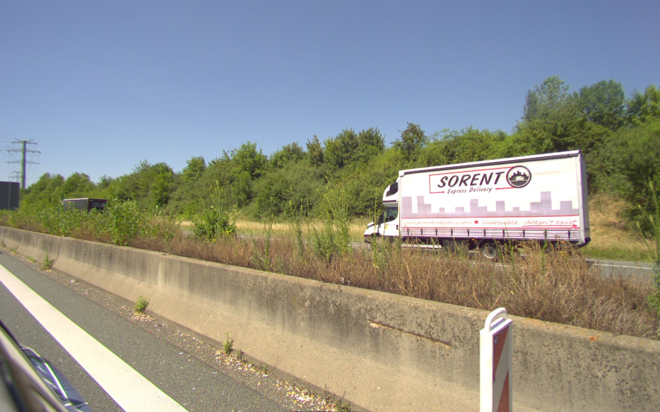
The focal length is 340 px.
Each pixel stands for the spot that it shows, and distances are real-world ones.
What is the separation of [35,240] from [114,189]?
79173mm

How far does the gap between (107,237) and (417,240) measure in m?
6.33

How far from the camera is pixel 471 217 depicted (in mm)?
13217

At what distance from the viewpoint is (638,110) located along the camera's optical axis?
1067 inches

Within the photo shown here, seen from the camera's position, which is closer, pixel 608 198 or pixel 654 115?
pixel 608 198

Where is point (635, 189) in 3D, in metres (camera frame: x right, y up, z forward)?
(9.21, 0.45, 10.17)

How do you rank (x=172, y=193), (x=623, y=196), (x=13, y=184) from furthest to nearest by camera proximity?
(x=172, y=193) > (x=13, y=184) > (x=623, y=196)

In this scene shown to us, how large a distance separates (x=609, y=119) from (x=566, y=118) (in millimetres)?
10422

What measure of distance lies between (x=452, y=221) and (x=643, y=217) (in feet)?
18.4

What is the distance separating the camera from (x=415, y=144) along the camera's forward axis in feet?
98.8

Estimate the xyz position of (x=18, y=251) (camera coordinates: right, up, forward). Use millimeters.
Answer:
(-11164, -1659, 12489)

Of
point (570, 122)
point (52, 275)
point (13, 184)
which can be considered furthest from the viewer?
point (13, 184)

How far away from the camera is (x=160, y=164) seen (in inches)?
2690

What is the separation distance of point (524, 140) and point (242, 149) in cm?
3570

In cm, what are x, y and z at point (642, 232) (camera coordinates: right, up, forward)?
(930, -78, 1003)

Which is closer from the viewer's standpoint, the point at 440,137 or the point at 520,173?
the point at 520,173

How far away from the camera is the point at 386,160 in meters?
30.6

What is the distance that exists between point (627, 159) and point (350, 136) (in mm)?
27348

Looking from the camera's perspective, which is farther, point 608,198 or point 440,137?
point 440,137

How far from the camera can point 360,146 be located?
35.6 meters

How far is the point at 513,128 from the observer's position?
2771 cm

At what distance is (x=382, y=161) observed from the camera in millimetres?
30374

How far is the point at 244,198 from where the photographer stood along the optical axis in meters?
42.0
